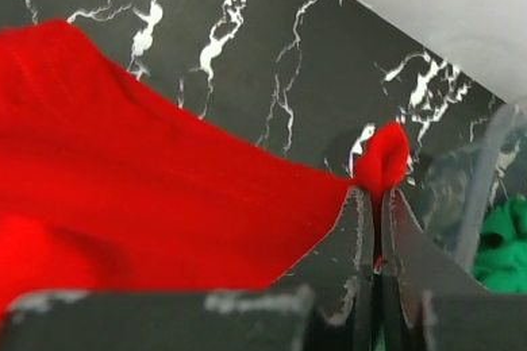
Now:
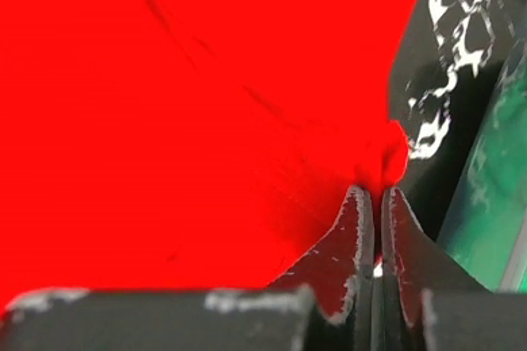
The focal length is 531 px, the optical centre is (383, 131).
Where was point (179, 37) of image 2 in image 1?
hidden
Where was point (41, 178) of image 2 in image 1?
out of view
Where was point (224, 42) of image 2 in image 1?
hidden
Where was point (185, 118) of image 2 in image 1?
out of view
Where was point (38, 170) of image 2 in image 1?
out of view
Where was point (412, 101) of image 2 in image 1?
hidden
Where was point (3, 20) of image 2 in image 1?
out of view
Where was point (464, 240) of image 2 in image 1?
out of view
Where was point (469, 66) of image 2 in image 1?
hidden
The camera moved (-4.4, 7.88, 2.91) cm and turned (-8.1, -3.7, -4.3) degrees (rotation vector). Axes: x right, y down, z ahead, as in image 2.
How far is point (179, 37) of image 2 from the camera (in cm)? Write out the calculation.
Match in image 1: hidden, so can't triangulate
Depth ≈ 21.2 cm
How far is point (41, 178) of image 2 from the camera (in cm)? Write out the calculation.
Match in image 1: out of view, so can't triangulate
Depth ≈ 20.1 cm
